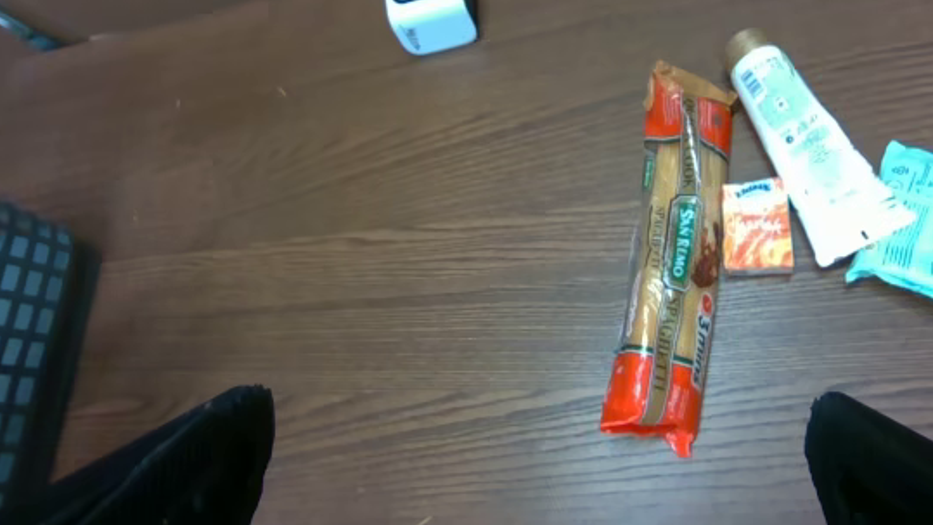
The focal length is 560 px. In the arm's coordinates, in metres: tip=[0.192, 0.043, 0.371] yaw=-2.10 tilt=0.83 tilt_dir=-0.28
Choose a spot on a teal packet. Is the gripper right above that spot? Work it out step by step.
Teal packet: at (920, 259)
Going straight down, the gripper lands at: (668, 427)
Offset right in the image: about 0.190 m
Offset up in the image: about 0.116 m
Image right, in the arm's axes = (cos(yaw), sin(yaw)) = (cos(-2.10), sin(-2.10)) = (-0.505, -0.863)
Image up, in the arm's axes = (-sin(yaw), cos(yaw)) = (0.863, -0.505)
Move = offset right * image right + offset up * image up = 0.190 * (-0.505, -0.863) + 0.116 * (0.863, -0.505) = (0.004, -0.223) m
New position = tip + move = (0.192, 0.043) + (0.004, -0.223) = (0.196, -0.180) m
Length of the move = sqrt(0.004^2 + (-0.223)^2) = 0.223 m
Lined up (within 0.02 m)? 0.223 >= 0.02, so no
